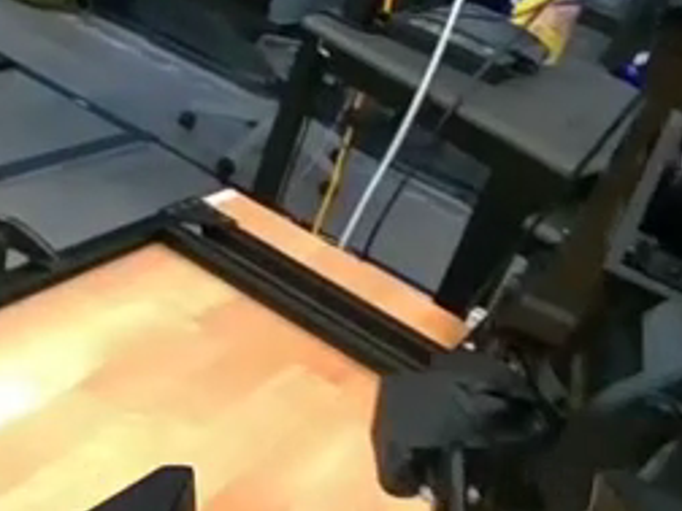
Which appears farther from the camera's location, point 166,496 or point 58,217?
point 58,217

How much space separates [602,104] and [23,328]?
105.4 cm

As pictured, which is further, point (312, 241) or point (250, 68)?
point (250, 68)

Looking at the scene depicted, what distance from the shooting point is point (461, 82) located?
125.4 cm

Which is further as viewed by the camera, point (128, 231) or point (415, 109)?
point (415, 109)

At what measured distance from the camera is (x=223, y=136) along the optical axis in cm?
367.2

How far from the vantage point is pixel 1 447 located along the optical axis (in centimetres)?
57.1

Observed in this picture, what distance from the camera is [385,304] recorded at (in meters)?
0.922

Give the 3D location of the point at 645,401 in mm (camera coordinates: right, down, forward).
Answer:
(100, 48, 288)

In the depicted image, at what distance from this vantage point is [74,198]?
281.8 cm

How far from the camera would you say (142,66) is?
403.9 cm

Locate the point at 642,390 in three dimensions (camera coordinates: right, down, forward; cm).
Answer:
(10.0, 4.5, 29.1)

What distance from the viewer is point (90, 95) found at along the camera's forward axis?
140.53 inches

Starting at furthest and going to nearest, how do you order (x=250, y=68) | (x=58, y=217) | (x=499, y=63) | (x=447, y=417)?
(x=250, y=68)
(x=58, y=217)
(x=499, y=63)
(x=447, y=417)

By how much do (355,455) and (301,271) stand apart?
0.258m

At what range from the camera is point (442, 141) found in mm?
1193

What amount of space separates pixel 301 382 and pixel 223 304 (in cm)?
12.1

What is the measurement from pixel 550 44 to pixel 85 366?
1085 millimetres

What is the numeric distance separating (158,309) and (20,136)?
252.2cm

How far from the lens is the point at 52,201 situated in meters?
2.750

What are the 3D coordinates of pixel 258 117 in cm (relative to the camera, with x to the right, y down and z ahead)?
(-37.3, -60.5, 397.8)

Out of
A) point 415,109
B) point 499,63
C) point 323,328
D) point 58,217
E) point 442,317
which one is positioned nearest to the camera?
point 323,328

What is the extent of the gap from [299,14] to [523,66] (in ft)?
3.235
